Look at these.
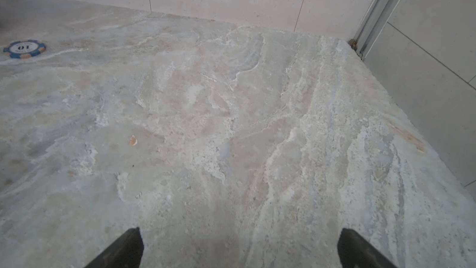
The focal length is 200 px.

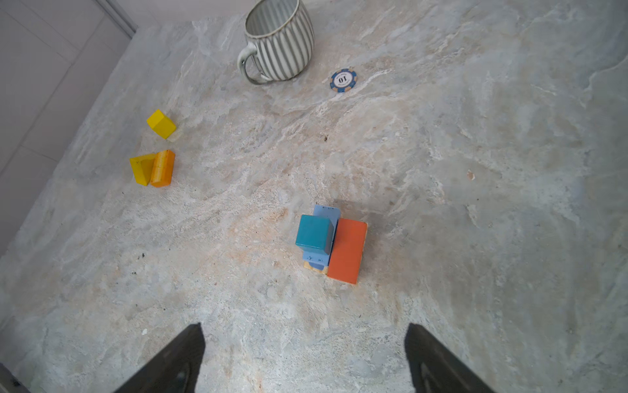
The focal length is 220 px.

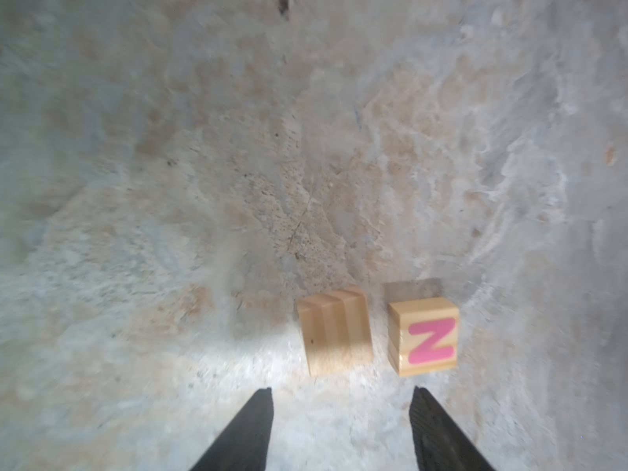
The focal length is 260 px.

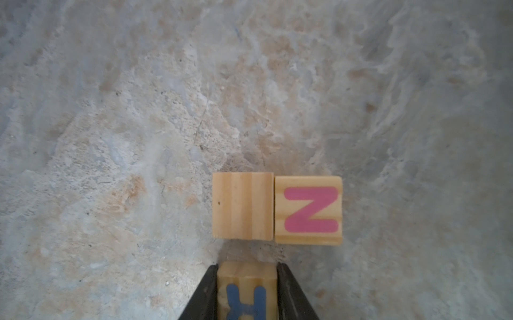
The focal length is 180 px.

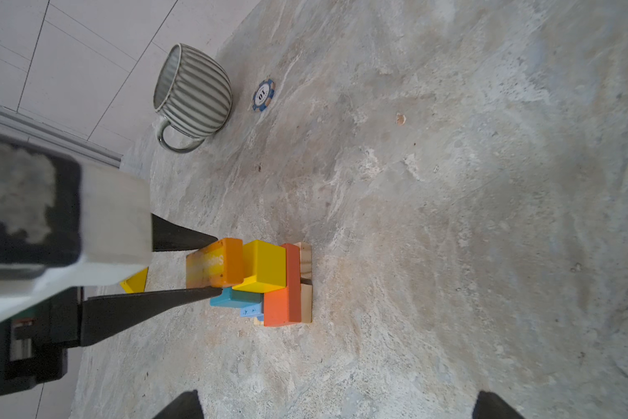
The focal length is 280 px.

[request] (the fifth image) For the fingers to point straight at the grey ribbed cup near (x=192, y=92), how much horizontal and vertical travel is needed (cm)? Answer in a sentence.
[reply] Adjust 17.5 cm left and 9.3 cm up.
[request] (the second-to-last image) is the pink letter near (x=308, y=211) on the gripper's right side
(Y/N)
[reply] Y.
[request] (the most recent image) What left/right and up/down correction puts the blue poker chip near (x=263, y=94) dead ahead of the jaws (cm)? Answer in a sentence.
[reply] I'd say 8.6 cm left and 9.0 cm up.
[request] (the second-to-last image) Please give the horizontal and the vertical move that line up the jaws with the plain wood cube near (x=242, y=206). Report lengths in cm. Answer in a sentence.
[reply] You'd go 0.1 cm left and 3.6 cm up.
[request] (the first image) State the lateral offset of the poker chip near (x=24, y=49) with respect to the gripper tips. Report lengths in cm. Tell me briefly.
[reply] Best guess: 27.1 cm left.
